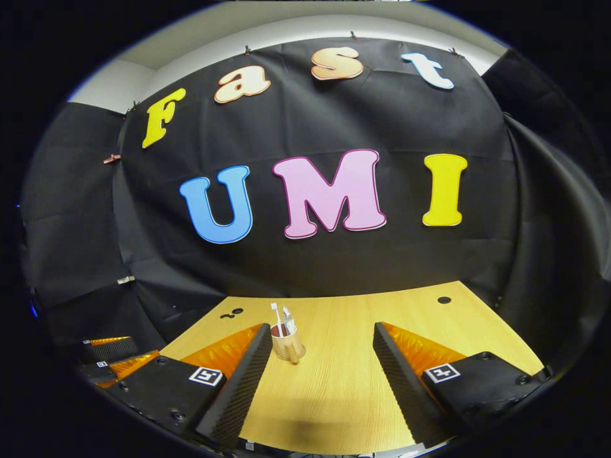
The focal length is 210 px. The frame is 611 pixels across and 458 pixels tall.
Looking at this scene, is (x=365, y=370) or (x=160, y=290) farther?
(x=160, y=290)

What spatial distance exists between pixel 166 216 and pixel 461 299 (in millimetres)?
1272

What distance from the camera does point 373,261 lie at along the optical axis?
722 mm

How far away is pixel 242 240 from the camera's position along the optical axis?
2.497 ft

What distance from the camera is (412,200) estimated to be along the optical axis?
2.090 feet

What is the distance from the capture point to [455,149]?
54.2 cm

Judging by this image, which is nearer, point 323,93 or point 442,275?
point 323,93

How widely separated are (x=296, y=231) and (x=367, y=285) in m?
0.372

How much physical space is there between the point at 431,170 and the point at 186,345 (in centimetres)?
110.8

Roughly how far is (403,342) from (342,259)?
63.9 cm

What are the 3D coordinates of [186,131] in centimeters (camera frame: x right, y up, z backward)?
(-49.4, 45.7, -64.2)

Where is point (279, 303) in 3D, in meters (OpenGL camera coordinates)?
(-0.116, -0.364, -0.830)

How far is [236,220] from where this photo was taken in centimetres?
72.8

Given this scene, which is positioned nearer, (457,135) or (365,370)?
(365,370)

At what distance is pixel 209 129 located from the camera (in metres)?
0.636

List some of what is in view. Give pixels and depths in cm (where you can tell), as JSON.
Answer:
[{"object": "cup", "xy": [286, 343], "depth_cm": 44.5}, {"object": "table", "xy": [344, 394]}]

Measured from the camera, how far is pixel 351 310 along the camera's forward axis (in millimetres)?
684

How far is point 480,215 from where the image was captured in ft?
1.915
